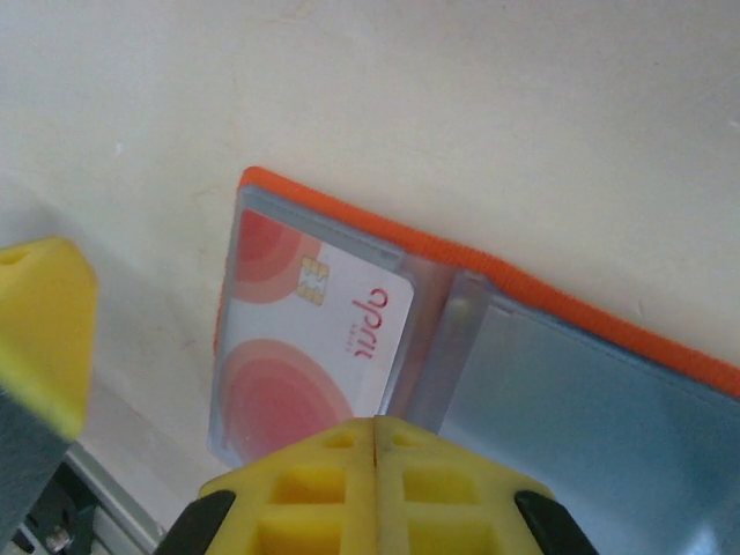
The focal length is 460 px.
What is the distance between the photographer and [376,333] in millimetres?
113

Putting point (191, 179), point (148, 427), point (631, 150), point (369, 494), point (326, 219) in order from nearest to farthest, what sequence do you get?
point (369, 494), point (631, 150), point (326, 219), point (191, 179), point (148, 427)

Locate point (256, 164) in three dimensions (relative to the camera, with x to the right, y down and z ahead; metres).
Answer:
(-0.032, -0.032, 0.130)

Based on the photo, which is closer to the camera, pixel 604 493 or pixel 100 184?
pixel 604 493

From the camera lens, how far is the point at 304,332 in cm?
12.5

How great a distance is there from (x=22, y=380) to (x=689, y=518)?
0.416ft

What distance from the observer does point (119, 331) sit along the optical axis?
18.9 centimetres

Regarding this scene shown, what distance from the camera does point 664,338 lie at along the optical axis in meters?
0.09

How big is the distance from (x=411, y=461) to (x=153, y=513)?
19.5 centimetres

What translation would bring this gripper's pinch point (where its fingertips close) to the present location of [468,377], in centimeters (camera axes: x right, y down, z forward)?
(2.2, -1.1, 1.1)

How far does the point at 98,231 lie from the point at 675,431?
19.6 cm

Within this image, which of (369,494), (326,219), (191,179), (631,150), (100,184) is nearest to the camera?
(369,494)

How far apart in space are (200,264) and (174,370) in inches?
1.98

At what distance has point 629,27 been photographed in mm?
79

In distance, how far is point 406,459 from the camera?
73 mm

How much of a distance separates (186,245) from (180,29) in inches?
2.60

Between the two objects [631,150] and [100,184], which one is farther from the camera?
[100,184]

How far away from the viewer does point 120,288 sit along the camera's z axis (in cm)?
18.1

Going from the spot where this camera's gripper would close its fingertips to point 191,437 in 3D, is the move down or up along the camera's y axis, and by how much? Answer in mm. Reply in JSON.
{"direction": "down", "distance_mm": 30}

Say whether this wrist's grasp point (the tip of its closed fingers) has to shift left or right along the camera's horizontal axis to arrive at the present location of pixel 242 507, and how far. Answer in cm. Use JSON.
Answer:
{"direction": "left", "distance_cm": 1.8}

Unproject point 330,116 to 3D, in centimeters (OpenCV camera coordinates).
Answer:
(-0.9, -4.1, 11.4)

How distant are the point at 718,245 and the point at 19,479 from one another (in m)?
0.14

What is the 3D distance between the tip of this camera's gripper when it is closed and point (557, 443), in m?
0.04

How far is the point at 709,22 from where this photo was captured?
0.243 ft

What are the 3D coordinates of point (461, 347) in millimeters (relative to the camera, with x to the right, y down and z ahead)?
(21, 16, 104)

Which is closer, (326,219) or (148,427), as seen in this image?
(326,219)

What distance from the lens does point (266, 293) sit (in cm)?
13.0
